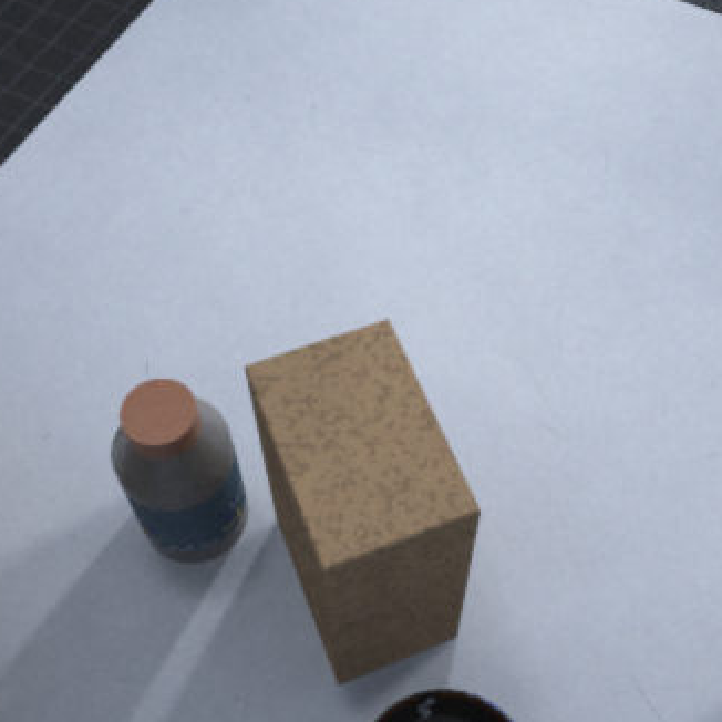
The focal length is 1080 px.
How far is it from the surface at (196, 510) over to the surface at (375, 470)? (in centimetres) 11.6 centimeters
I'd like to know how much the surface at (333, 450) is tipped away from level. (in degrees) 0°
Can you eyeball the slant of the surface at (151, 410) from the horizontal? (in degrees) 0°
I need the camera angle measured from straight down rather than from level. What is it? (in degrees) 31°
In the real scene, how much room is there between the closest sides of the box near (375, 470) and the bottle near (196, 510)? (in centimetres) 1.3 centimeters
